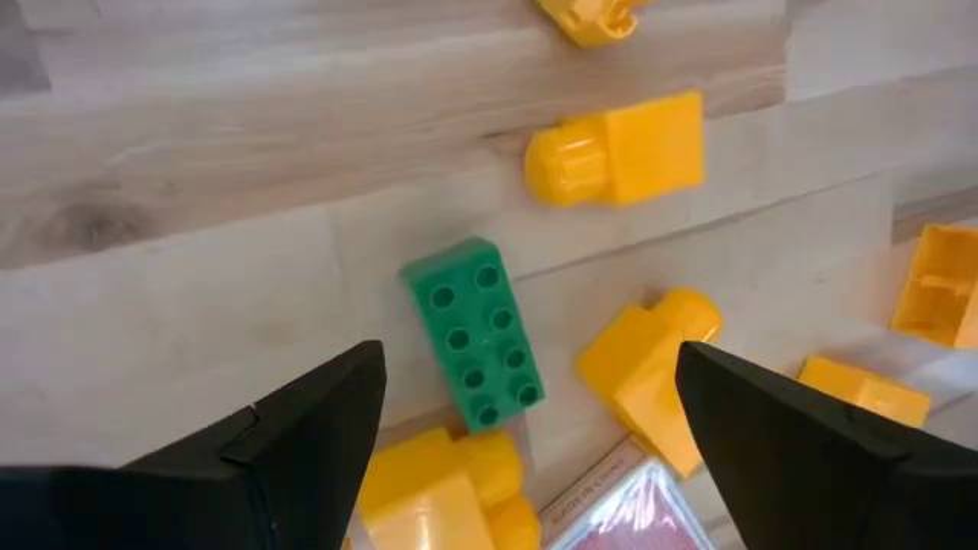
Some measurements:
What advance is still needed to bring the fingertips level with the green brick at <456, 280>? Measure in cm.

5.5 centimeters

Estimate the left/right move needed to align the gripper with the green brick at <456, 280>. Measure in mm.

22 millimeters left

